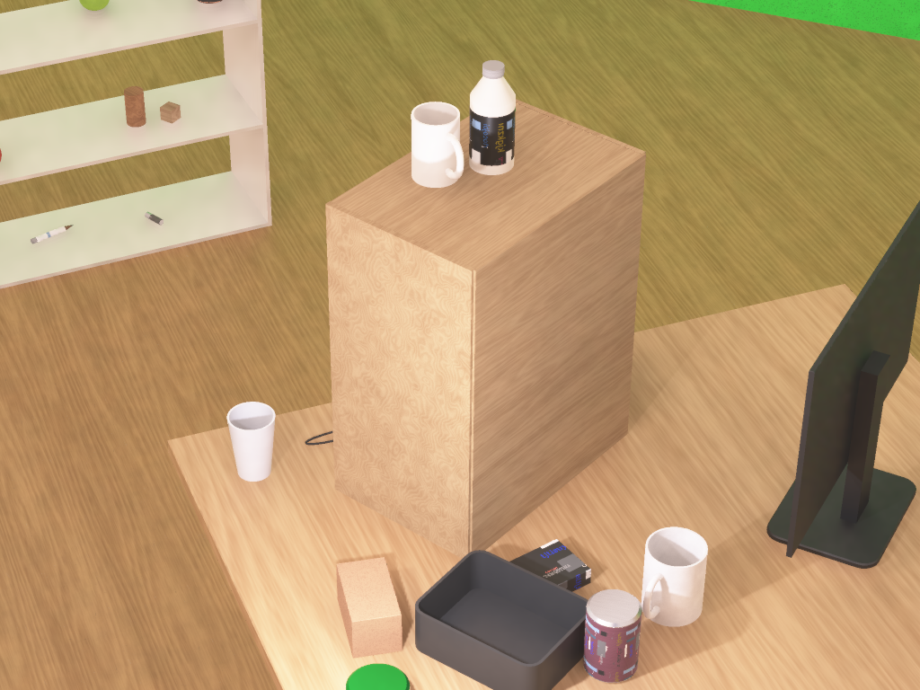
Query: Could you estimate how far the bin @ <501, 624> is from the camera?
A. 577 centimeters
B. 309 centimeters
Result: B
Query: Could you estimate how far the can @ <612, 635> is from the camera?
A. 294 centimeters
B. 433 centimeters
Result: A
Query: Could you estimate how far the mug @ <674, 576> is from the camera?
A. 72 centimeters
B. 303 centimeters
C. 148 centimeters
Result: B
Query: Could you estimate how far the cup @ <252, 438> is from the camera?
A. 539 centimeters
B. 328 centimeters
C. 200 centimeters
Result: B
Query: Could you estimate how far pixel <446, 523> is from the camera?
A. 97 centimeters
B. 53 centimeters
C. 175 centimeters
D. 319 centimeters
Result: D
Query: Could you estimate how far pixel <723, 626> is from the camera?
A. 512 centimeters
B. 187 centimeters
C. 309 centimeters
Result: C
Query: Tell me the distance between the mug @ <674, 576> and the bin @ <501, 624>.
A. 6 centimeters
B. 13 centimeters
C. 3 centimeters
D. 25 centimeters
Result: D
